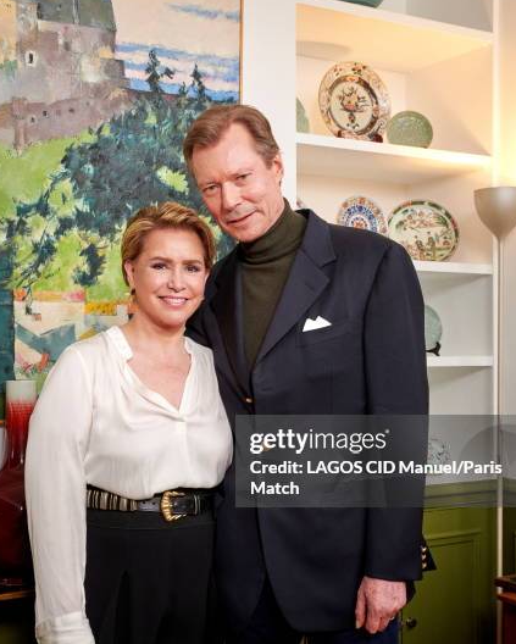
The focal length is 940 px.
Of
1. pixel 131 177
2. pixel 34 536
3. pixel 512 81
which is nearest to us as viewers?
pixel 34 536

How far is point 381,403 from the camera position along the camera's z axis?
1937 mm

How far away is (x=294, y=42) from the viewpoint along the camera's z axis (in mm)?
3019

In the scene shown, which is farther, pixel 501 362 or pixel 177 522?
pixel 501 362

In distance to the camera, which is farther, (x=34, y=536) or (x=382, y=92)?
(x=382, y=92)

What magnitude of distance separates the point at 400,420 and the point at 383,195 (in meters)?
1.88

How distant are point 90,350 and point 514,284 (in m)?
1.92

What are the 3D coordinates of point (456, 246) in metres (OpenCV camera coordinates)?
(0.75, -0.28, 3.56)

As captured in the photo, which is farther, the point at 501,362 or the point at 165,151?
the point at 501,362

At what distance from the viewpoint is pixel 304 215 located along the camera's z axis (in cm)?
217

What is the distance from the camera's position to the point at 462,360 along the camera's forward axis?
134 inches

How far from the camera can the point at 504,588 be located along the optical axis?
288cm

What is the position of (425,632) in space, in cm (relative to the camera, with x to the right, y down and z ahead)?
(57, 106, 320)

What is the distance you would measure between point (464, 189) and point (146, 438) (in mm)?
2096

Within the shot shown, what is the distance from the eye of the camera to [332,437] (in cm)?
199

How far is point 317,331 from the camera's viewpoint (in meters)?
1.97

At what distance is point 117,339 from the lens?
198 cm

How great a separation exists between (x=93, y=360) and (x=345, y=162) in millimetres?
1677

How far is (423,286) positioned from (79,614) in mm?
2225

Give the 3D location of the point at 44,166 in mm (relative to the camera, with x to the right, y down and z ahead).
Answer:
(-589, -429, 2588)

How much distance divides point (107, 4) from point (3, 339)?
1007 mm

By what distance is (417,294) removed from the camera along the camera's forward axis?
2004 millimetres

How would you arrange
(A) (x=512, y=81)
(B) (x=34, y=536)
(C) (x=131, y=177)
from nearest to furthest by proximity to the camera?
(B) (x=34, y=536)
(C) (x=131, y=177)
(A) (x=512, y=81)
